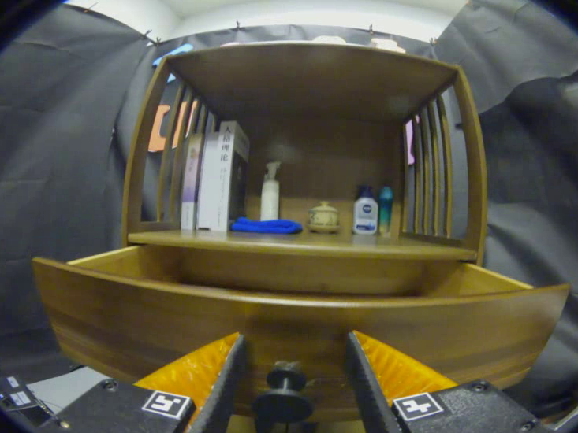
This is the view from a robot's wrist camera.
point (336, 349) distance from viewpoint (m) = 0.13
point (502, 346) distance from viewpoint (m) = 0.12
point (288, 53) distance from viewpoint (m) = 0.37
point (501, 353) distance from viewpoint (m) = 0.12
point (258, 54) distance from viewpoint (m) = 0.38
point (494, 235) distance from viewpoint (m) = 0.72
